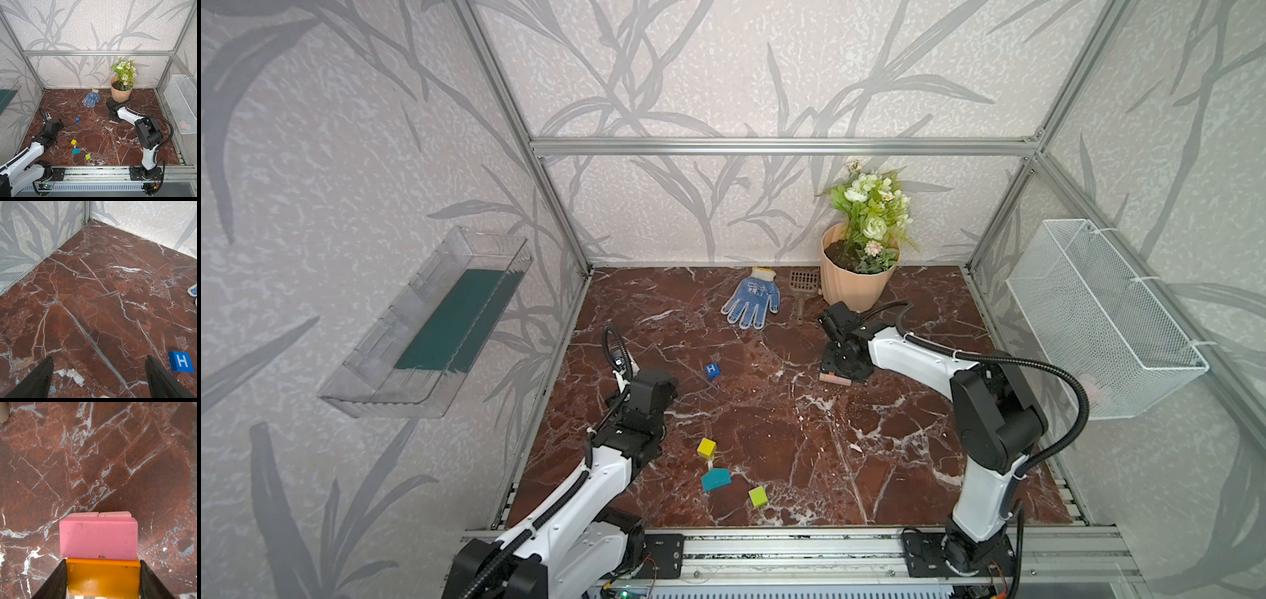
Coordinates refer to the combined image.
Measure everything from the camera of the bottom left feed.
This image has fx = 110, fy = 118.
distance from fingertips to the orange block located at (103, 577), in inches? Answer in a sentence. From the fingertips, the distance to the orange block located at (103, 577) comes to 0.4 in.
